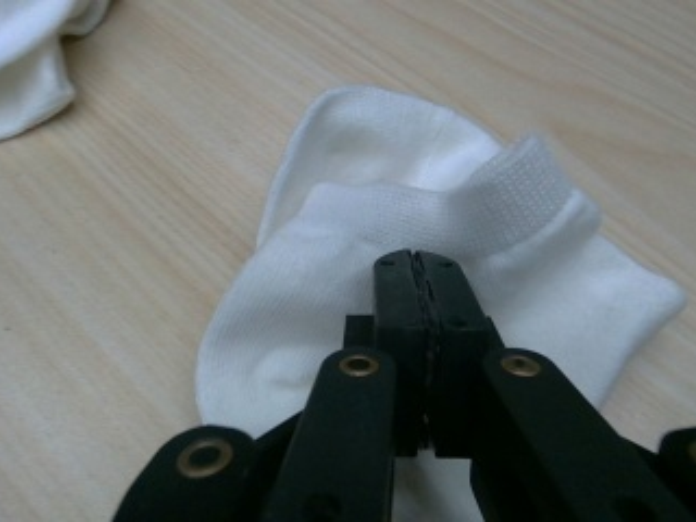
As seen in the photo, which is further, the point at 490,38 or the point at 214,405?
the point at 490,38

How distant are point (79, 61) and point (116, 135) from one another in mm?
35

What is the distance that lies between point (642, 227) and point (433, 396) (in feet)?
0.31

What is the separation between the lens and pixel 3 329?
0.12 metres

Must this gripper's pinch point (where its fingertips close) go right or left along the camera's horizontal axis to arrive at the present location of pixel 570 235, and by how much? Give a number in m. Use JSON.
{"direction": "right", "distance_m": 0.034}

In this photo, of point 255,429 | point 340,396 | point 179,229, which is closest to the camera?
point 340,396

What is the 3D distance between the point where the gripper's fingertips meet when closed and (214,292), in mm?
48

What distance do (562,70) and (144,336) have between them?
152 millimetres

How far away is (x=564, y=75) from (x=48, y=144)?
0.16 m

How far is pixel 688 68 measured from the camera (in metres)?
0.16

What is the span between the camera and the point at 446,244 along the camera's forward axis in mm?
101

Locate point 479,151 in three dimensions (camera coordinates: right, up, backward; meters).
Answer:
(0.033, 0.028, -0.118)

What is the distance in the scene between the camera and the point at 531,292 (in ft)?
0.32

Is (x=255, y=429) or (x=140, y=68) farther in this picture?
(x=140, y=68)

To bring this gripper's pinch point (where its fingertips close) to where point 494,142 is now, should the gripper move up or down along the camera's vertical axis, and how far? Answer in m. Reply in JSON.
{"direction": "up", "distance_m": 0.037}

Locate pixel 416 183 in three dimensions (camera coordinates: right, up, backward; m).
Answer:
(0.017, 0.019, -0.118)

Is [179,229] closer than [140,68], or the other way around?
[179,229]

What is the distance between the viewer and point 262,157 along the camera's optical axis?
139 millimetres

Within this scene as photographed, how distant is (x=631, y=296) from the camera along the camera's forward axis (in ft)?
0.32

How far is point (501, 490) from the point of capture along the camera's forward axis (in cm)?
6.4

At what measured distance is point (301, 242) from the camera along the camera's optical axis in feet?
0.34

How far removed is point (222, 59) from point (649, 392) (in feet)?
0.51

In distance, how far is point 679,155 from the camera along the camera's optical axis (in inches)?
5.55

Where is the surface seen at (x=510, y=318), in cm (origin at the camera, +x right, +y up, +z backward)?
(3.4, -1.2, -9.7)

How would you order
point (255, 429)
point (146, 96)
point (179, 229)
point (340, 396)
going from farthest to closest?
point (146, 96), point (179, 229), point (255, 429), point (340, 396)

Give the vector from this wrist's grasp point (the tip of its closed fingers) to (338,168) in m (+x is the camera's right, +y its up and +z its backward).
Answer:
(-0.017, 0.030, -0.010)

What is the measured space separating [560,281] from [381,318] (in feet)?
0.15
